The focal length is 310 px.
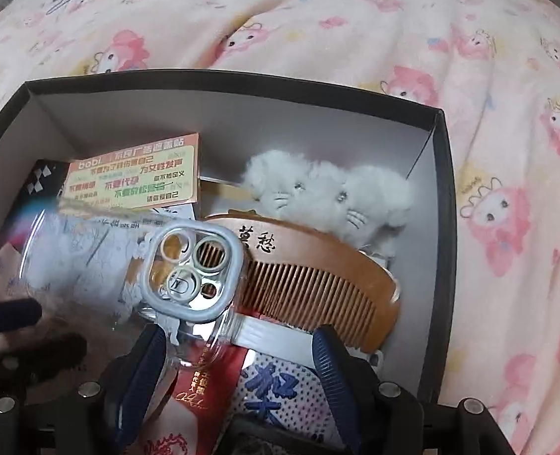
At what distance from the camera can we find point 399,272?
161 mm

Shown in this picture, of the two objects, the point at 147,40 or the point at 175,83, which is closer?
the point at 175,83

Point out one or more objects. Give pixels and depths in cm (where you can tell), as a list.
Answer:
- wooden comb (317, 278): 15.3 cm
- clear phone case (188, 273)
- orange card (138, 176): 18.1 cm
- white plush toy (332, 198): 16.1 cm
- black-rimmed box (446, 188): 11.9 cm

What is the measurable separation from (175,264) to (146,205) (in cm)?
4.7

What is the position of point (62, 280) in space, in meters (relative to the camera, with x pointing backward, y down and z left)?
(-0.150, 0.031, 0.131)

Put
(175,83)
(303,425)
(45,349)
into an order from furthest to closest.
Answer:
(175,83)
(303,425)
(45,349)

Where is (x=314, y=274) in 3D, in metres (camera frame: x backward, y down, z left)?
(-0.154, 0.024, -0.018)

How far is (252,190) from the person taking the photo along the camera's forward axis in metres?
0.188

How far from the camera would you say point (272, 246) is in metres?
0.158

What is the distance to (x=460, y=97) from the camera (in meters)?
0.243

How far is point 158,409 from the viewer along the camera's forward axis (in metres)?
0.130

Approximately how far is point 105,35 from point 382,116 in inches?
12.33

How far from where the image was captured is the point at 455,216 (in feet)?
0.357

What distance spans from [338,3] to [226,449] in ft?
1.408

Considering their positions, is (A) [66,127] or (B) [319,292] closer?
(B) [319,292]

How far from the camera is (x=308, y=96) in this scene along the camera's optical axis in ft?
0.480

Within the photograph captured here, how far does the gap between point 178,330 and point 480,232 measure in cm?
21.1

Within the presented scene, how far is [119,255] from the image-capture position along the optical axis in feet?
0.500
